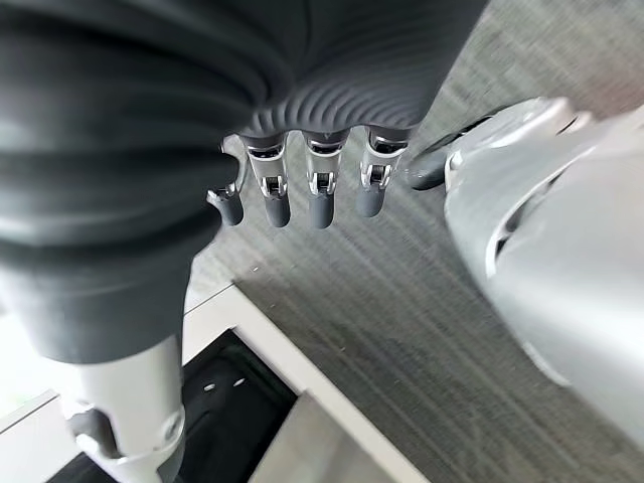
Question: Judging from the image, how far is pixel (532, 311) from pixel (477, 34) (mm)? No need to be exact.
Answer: Around 516 mm.

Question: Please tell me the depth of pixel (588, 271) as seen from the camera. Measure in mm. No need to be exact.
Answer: Around 150 mm.

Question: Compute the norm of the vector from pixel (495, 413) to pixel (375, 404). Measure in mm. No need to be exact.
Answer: Around 266 mm.

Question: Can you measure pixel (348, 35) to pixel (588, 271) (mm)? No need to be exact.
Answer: Around 160 mm.

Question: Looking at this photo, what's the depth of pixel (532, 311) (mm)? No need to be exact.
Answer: Around 178 mm.

